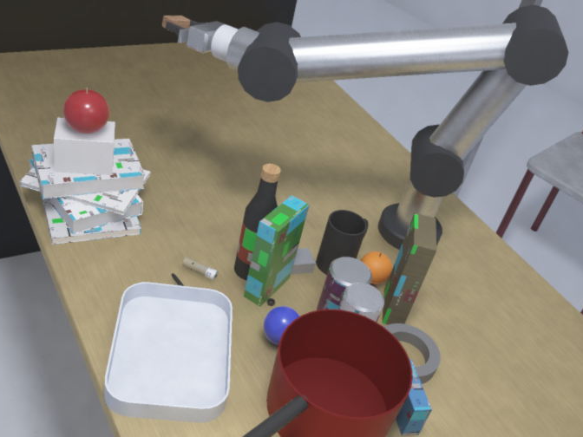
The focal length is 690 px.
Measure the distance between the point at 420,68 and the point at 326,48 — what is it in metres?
0.161

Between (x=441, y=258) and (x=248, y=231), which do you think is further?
(x=441, y=258)

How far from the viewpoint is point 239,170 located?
1512 mm

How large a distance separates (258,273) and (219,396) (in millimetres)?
224

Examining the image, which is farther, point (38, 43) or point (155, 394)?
point (38, 43)

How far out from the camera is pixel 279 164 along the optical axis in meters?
1.562

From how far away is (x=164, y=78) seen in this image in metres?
1.765

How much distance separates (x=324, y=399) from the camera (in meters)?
1.072

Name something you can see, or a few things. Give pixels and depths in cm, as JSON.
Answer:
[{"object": "block", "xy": [176, 21], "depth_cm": 123.2}, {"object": "mug", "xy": [339, 240], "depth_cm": 124.7}, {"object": "tray", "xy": [170, 354], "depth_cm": 108.2}, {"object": "box", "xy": [83, 149], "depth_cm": 122.0}]

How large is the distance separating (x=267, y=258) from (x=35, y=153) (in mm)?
497

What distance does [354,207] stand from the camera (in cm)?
148.8

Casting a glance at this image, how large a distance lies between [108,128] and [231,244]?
1.026 feet

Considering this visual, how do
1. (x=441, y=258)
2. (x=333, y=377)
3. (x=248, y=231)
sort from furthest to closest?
(x=441, y=258)
(x=248, y=231)
(x=333, y=377)

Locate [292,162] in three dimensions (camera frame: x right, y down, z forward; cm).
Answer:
(0.3, -12.9, 157.8)

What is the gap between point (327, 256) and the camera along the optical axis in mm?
1280

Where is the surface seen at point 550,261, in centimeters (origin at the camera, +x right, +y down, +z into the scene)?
(99.5, 16.5, 265.4)

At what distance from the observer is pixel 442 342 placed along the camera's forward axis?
122.3 centimetres

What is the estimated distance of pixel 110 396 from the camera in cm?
97.1
